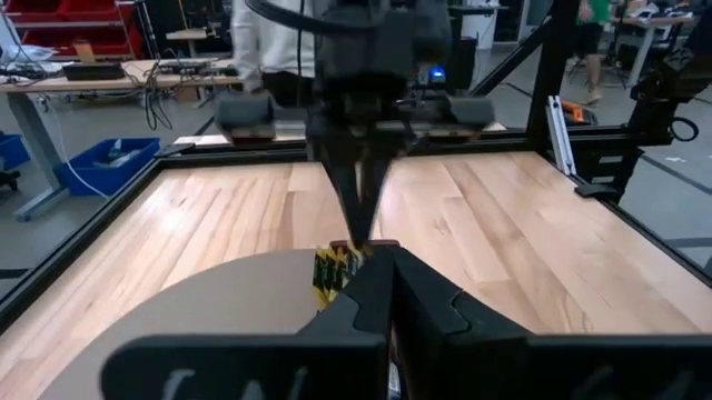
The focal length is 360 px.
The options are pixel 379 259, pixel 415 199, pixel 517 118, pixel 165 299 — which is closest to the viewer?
pixel 379 259

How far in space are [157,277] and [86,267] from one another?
98 millimetres

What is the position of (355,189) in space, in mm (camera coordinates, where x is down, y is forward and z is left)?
(-9, 235, 2)

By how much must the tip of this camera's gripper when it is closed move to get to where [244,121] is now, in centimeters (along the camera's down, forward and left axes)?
(-6.9, 11.0, 8.0)

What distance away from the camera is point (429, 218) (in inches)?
19.86

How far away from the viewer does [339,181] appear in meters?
0.233

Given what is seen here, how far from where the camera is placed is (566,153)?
0.620m

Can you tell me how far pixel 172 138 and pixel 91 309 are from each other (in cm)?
298.8

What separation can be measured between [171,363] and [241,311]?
13.95 inches

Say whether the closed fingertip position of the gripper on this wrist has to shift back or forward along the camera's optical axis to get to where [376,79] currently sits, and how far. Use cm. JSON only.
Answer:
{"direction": "forward", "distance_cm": 9.2}

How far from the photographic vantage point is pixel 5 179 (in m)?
2.419

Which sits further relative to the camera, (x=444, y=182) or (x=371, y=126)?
(x=444, y=182)

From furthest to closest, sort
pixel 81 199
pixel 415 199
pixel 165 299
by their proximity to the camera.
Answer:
pixel 81 199
pixel 415 199
pixel 165 299

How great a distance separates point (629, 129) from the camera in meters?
0.727

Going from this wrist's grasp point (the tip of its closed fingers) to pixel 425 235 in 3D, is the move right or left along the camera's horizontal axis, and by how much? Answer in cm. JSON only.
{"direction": "right", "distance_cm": 7.7}

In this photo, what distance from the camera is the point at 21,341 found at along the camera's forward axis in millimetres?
337

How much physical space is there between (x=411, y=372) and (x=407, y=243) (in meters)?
0.375

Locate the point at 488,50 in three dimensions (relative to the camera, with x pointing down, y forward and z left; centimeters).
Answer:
(-166.4, 389.8, -141.4)

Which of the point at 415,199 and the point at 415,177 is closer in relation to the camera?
the point at 415,199

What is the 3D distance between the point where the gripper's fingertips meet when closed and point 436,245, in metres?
0.353

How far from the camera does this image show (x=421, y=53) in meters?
0.188

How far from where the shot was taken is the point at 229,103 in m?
0.216

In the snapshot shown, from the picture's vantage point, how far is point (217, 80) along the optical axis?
175.8 cm

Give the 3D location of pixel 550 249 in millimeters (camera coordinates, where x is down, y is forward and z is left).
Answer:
(56, 435, -232)

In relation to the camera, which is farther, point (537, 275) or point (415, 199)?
point (415, 199)

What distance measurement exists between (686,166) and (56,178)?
4.250 meters

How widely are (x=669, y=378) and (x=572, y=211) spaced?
0.546m
